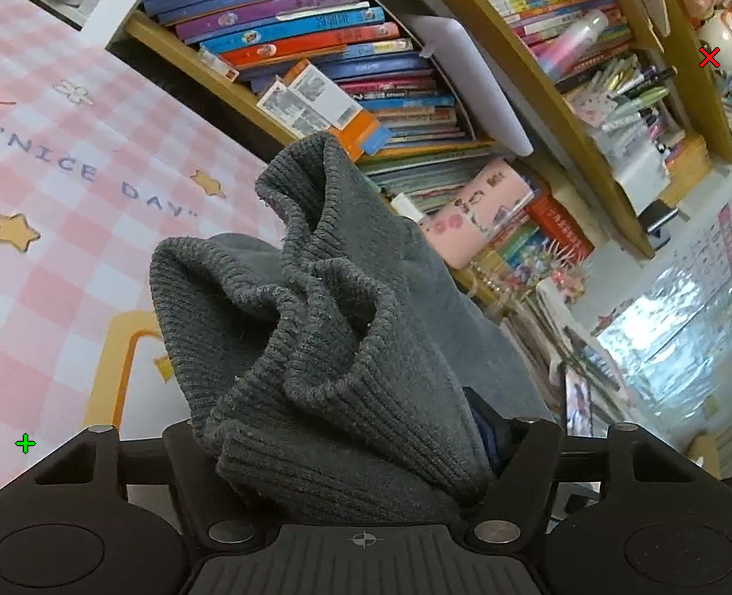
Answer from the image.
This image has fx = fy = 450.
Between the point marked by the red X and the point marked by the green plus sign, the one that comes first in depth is the point marked by the green plus sign.
